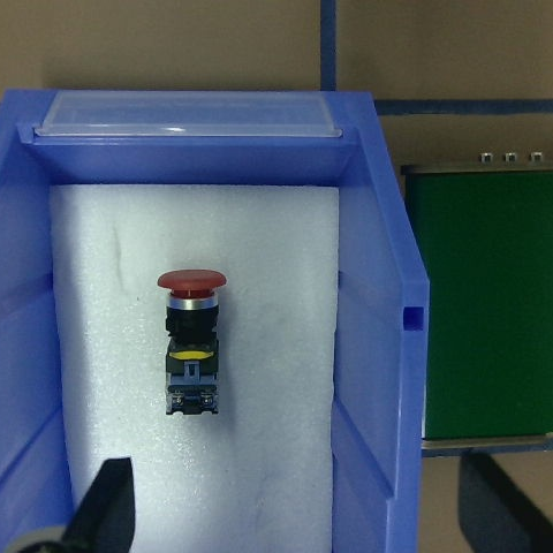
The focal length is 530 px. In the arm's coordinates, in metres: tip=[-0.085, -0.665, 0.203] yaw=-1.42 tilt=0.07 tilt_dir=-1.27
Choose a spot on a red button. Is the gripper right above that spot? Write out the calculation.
Red button: pixel (187, 282)
Going straight down, the gripper lands at: (255, 345)
Offset right in the image ≈ -0.037 m
Offset up in the image ≈ 0.044 m
Image right, in the arm's axes = (cos(yaw), sin(yaw)) = (cos(-1.42), sin(-1.42)) = (0.150, -0.989)
Image up, in the arm's axes = (-sin(yaw), cos(yaw)) = (0.989, 0.150)
Move = offset right × image right + offset up × image up = -0.037 × (0.150, -0.989) + 0.044 × (0.989, 0.150) = (0.038, 0.043) m
Goal = tip + move = (-0.085, -0.665) + (0.038, 0.043) = (-0.047, -0.622) m
Length of the move = √(0.038² + 0.043²) = 0.057 m
Lined up (within 0.02 m)? 0.057 ≥ 0.02, so no
